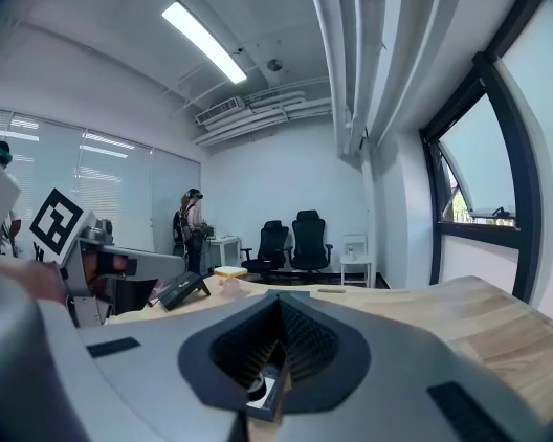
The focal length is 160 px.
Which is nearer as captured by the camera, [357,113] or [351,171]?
[357,113]

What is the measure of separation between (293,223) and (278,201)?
0.512 meters

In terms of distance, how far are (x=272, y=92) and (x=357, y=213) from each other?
2.503 metres

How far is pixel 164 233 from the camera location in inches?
96.18

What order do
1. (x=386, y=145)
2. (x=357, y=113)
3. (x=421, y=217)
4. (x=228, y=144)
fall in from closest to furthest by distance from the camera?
(x=421, y=217) < (x=357, y=113) < (x=386, y=145) < (x=228, y=144)

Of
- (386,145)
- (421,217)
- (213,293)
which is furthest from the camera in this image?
(386,145)

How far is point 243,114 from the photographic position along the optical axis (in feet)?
7.776

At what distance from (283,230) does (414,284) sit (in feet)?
6.331

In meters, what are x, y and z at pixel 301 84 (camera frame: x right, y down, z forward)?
(0.375, -2.135, 1.988)

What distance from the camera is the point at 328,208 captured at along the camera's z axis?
8.239 ft

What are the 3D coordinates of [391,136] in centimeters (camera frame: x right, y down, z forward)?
(118.0, -86.7, 129.3)

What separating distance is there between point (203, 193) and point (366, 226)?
3290 millimetres

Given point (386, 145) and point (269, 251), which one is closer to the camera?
point (386, 145)

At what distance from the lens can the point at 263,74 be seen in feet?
6.701

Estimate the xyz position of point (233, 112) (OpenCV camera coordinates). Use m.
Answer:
(-0.755, -1.856, 2.351)

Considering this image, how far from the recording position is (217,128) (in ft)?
8.777

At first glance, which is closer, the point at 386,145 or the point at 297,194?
the point at 386,145

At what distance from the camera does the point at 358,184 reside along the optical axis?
2.339 meters

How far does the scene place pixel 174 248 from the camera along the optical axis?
6.857 ft

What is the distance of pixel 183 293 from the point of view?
22.29 inches

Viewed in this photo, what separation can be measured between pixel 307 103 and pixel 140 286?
2754 millimetres

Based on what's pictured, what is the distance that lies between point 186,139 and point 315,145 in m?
2.562

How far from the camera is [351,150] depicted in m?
2.127
